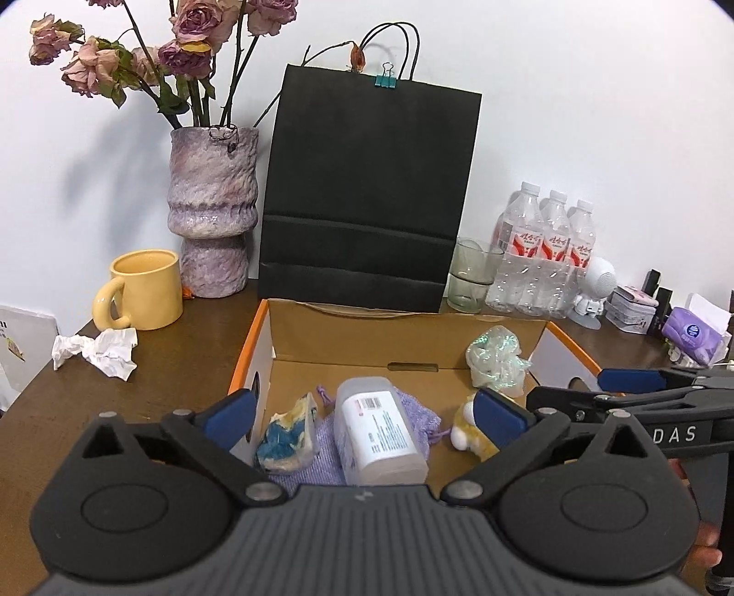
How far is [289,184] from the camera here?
1.318ft

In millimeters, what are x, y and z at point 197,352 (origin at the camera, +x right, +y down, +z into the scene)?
(-186, 50, 346)

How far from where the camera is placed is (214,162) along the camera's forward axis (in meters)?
0.369

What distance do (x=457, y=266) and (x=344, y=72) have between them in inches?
13.20

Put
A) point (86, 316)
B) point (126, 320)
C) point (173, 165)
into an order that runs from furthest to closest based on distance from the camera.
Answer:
point (86, 316), point (173, 165), point (126, 320)

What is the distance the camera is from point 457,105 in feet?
1.190

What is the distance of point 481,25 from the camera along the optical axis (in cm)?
39.5

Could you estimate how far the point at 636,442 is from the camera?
6.6 cm

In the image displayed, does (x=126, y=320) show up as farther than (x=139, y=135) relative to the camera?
No

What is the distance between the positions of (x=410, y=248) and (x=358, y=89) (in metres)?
0.218

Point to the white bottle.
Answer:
[378,431]

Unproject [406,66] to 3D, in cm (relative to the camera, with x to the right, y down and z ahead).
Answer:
(6.3, -36.9, 43.0)

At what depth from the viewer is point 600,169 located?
19.97 inches

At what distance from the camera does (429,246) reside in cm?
44.1

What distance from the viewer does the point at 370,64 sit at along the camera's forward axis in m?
0.427

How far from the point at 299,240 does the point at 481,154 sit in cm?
32.7

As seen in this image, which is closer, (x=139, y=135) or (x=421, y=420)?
(x=421, y=420)

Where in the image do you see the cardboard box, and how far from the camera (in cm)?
(408, 328), 35.6 cm

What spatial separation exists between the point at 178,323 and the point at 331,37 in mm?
471
